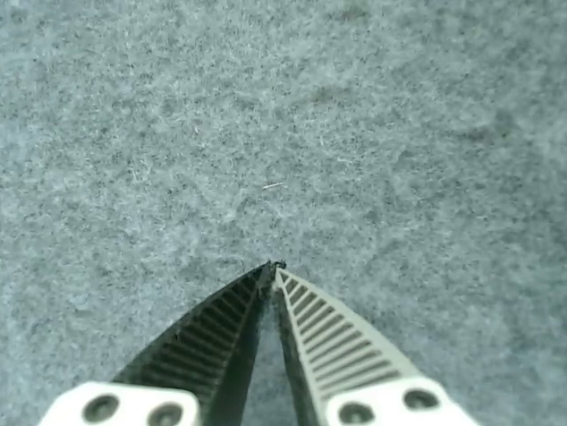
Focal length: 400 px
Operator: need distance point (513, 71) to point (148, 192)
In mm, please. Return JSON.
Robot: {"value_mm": 132}
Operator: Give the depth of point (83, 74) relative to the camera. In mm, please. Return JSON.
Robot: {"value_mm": 160}
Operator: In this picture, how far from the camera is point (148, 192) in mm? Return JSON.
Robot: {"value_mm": 149}
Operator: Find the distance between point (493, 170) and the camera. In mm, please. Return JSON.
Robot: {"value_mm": 131}
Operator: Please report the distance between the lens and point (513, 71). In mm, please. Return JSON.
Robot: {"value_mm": 133}
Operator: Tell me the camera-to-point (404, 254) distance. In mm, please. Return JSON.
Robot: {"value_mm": 132}
